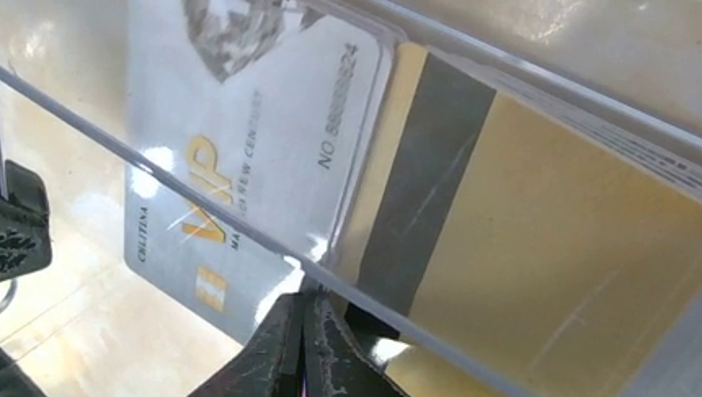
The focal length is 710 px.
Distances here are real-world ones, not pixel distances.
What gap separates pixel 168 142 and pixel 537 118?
0.253 ft

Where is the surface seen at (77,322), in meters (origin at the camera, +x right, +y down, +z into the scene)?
(-0.093, 0.042, 0.236)

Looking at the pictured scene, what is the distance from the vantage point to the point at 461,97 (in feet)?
0.365

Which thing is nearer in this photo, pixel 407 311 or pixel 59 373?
pixel 407 311

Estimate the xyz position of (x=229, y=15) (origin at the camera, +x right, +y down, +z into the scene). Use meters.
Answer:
(-0.022, -0.033, 0.126)

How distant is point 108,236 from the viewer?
0.656ft

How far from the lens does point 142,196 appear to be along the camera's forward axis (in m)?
0.162

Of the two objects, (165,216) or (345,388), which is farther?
(165,216)

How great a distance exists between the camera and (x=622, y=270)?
0.354 feet

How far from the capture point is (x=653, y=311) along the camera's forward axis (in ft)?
0.353

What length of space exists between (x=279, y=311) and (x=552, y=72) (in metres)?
0.063

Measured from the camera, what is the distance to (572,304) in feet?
0.375

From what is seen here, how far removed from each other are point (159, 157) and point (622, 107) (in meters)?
0.092

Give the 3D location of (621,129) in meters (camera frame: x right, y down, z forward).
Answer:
(0.041, -0.010, 0.109)

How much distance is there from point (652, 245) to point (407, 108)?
0.043 m

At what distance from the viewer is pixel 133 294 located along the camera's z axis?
0.207 meters

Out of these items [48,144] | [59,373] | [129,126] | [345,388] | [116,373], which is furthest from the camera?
[59,373]

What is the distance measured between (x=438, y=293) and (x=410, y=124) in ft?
0.104

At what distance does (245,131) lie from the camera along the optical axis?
13.5 cm

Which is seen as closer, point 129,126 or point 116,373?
point 129,126

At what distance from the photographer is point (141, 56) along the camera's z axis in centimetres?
14.1

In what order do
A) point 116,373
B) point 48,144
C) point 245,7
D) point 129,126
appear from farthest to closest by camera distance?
1. point 116,373
2. point 48,144
3. point 129,126
4. point 245,7

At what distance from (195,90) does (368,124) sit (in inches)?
1.49
